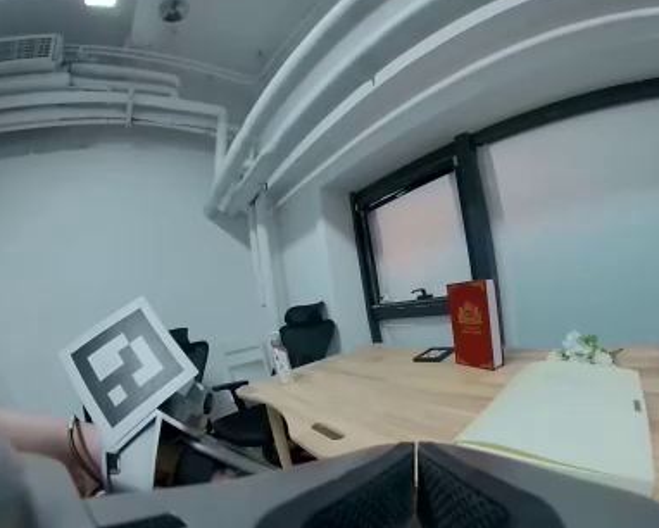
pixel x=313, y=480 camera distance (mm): 66
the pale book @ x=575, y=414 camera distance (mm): 204
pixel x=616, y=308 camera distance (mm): 645
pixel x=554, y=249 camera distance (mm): 898
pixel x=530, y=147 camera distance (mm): 989
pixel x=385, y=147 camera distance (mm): 1365
